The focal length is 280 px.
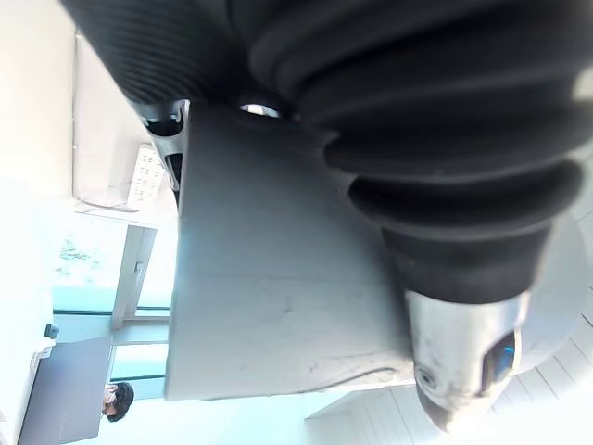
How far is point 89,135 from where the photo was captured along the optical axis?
64.7cm

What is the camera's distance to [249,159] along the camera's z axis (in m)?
0.079

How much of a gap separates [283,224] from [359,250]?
2.4 cm

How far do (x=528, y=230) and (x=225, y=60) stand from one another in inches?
2.99

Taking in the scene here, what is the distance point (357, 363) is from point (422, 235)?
0.152 feet

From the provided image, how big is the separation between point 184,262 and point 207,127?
0.037 metres

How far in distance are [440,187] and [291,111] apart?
53 mm

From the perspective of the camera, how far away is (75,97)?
0.549 m

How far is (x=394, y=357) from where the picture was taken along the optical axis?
0.086 meters

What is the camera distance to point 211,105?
8.0 cm

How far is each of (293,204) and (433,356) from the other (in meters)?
0.057

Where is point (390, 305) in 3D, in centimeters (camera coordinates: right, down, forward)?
(2.6, 2.2, 8.4)

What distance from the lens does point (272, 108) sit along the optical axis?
87mm

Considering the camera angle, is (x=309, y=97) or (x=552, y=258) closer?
(x=309, y=97)

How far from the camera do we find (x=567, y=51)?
0.119ft

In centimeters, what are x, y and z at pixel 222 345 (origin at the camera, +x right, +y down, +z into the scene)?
(-2.1, 3.0, 7.4)

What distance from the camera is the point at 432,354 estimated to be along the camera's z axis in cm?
7.7

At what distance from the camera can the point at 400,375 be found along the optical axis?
3.55 inches

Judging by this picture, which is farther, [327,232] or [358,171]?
[327,232]

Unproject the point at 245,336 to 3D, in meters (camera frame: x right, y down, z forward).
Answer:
(-0.016, 0.028, 0.075)

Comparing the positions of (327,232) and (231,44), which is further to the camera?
(327,232)
